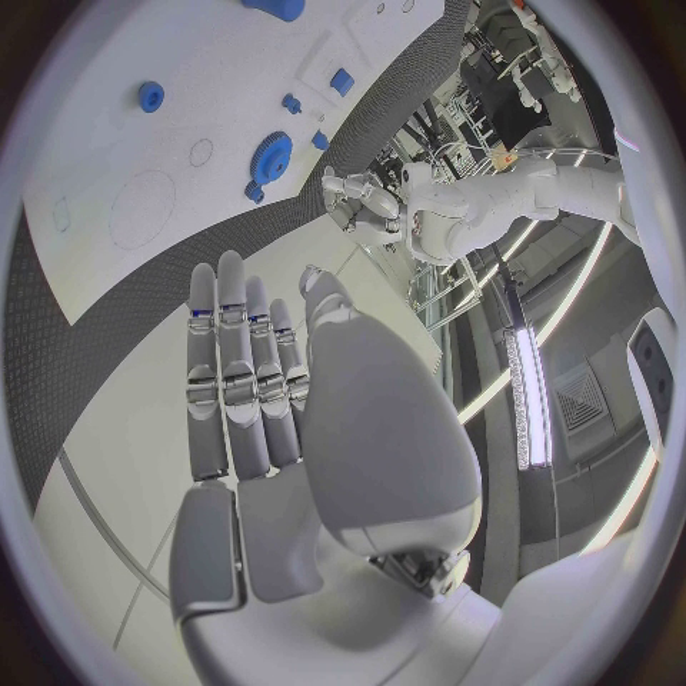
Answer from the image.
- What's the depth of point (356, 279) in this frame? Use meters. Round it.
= 1.30
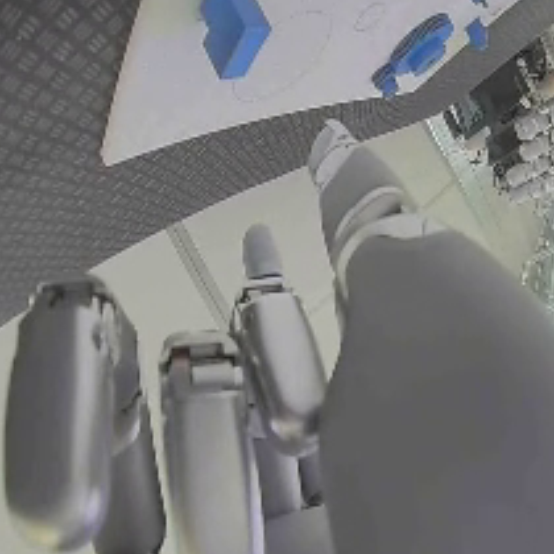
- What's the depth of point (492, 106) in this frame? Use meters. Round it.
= 1.55
